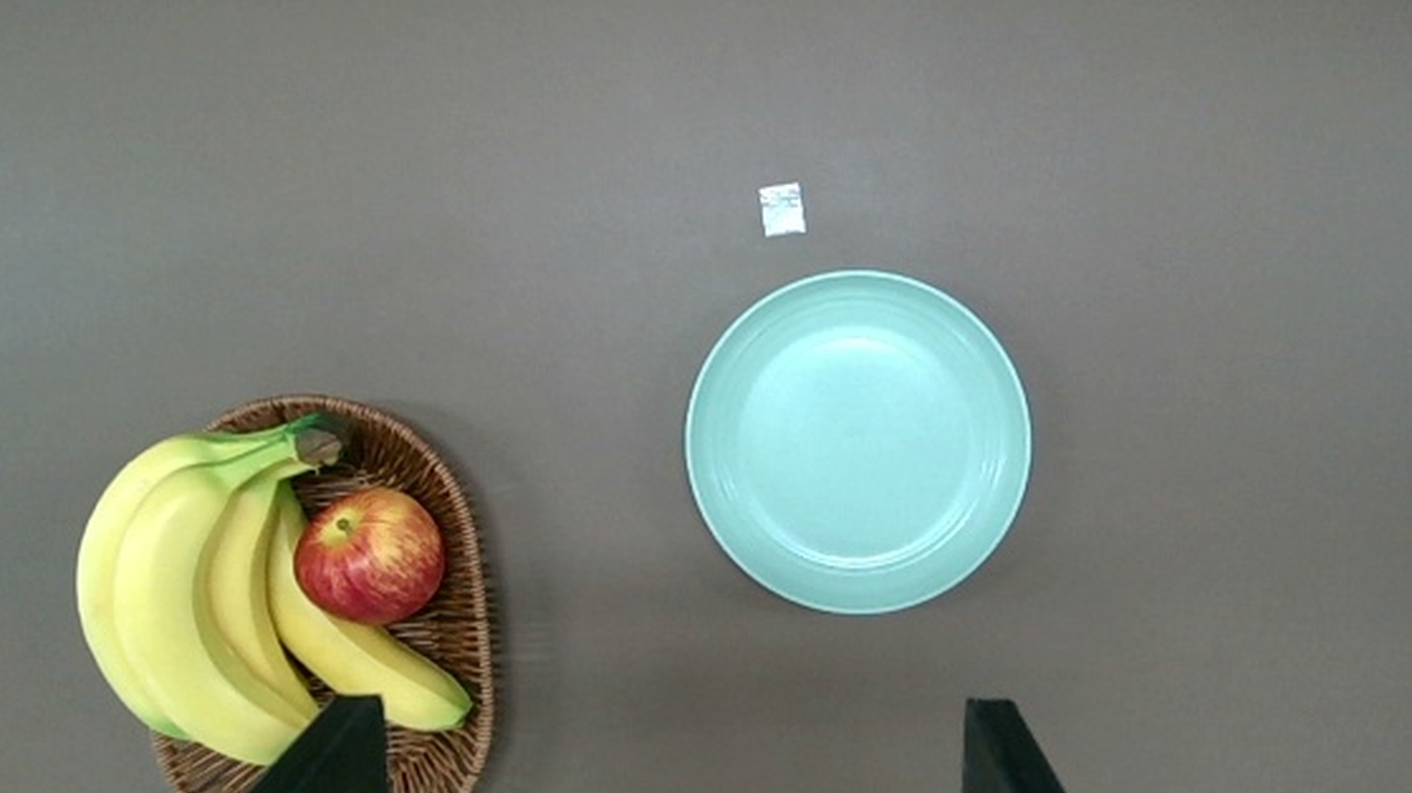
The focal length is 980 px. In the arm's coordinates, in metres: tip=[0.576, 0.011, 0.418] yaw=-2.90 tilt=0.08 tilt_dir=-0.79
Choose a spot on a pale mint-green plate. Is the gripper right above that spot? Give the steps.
Pale mint-green plate: at (860, 415)
Where the gripper would land: (753, 440)
Error right in the image ≈ 0.063 m
Error up in the image ≈ 0.013 m
Image right, in the arm's axes = (cos(yaw), sin(yaw)) = (cos(-2.90), sin(-2.90)) = (-0.971, -0.239)
Image up, in the arm's axes = (-sin(yaw), cos(yaw)) = (0.239, -0.971)
Move = error right × image right + error up × image up = 0.063 × (-0.971, -0.239) + 0.013 × (0.239, -0.971) = (-0.058, -0.028) m
Goal = tip + move = (0.576, 0.011) + (-0.058, -0.028) = (0.518, -0.017) m
Length of the move = √((-0.058)² + (-0.028)²) = 0.064 m
Lined up (within 0.02 m)? 0.064 ≥ 0.02, so no
